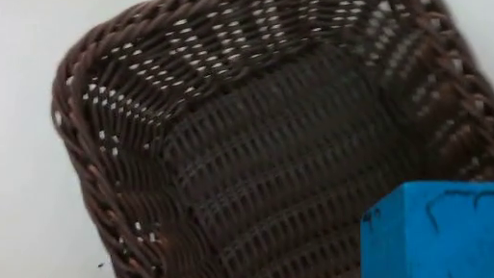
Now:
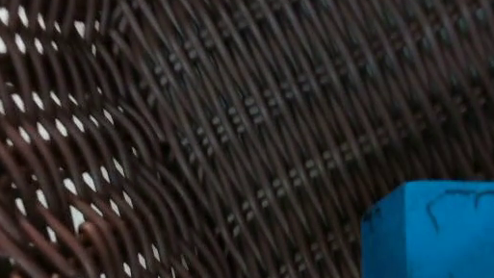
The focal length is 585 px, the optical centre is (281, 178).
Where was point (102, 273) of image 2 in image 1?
[165, 265]
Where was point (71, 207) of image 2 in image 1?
[149, 233]
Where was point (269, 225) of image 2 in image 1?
[247, 252]
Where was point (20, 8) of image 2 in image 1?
[123, 135]
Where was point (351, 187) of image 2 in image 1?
[292, 229]
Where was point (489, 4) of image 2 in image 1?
[358, 138]
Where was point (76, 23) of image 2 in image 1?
[146, 144]
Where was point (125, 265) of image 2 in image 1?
[174, 264]
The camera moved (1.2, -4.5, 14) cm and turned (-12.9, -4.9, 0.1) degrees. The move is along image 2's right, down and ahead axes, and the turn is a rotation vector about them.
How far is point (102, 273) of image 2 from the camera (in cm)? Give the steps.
Same point in image 1: (165, 265)
Lens distortion: small
Without the rotation = (165, 265) rotated by (12.9, 4.9, -0.1) degrees = (217, 132)
Disparity in y = 132 - 273 = -141 px
Pixels from centre = 132 - 178 = -46 px
Depth = (focal length * move down - pixels from centre * move ahead) / disparity = (585 * (-4.5) - (-46) * 14) / (-141) = (-2632.5 - (-644)) / (-141) = -1988.5 / (-141) = 14.1 cm
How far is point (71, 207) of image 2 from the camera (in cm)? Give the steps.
Same point in image 1: (149, 233)
Lens distortion: small
Without the rotation = (149, 233) rotated by (12.9, 4.9, -0.1) degrees = (200, 101)
Disparity in x = 200 - 71 = 129 px
Pixels from centre = 200 - 281 = -81 px
Depth = (focal length * move right - pixels from centre * move ahead) / disparity = (585 * 1.2 - (-81) * 14) / 129 = (702 - (-1134)) / 129 = 1836 / 129 = 14.2 cm
